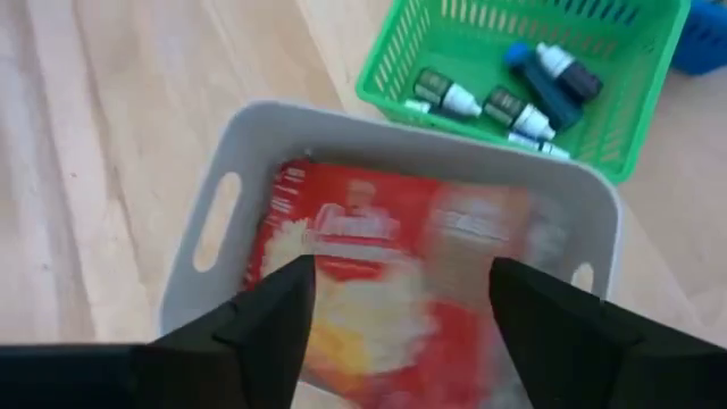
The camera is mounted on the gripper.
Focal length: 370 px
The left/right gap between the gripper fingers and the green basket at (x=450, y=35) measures 52 millimeters to the right.
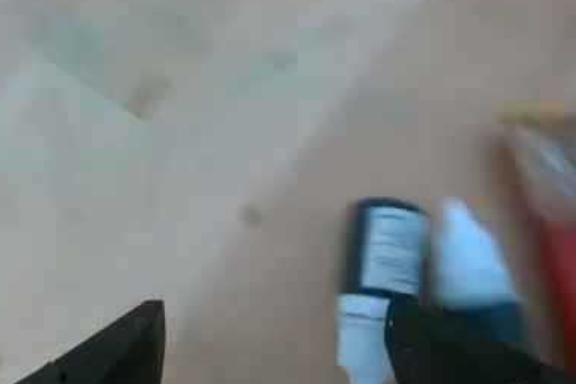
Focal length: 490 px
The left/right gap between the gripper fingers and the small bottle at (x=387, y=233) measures 28 millimeters to the right.
